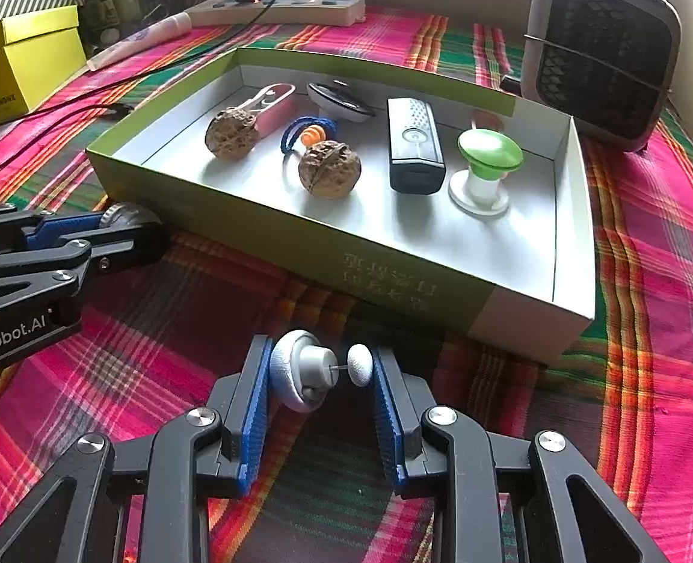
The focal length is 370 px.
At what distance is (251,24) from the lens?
38.0 cm

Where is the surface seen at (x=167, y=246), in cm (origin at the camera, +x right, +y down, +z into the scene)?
(-8.1, -1.5, 15.4)

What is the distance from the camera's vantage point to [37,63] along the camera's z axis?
0.886 feet

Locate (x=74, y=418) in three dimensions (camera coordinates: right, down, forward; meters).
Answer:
(-0.105, 0.057, 0.110)

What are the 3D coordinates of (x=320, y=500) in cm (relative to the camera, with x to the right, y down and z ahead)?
(-0.7, 7.0, 10.3)

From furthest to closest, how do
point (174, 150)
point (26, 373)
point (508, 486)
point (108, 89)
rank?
point (108, 89)
point (174, 150)
point (26, 373)
point (508, 486)

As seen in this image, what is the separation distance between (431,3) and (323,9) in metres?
0.201

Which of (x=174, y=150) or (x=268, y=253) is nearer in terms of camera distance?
(x=268, y=253)

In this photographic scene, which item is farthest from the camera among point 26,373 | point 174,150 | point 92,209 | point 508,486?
point 174,150

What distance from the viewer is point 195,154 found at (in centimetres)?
20.0

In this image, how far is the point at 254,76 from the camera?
241mm

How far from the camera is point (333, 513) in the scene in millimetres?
101

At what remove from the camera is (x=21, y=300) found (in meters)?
0.069

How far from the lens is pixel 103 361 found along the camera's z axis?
0.126 m

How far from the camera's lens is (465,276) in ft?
0.361

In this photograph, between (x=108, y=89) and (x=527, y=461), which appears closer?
(x=527, y=461)

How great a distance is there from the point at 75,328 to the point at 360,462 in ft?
0.325

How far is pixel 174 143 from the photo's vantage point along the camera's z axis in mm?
208

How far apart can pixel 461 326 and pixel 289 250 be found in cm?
7.0

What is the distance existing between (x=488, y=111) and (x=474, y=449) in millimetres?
198

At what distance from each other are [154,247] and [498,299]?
0.449 feet

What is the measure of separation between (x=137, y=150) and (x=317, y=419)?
0.597 ft
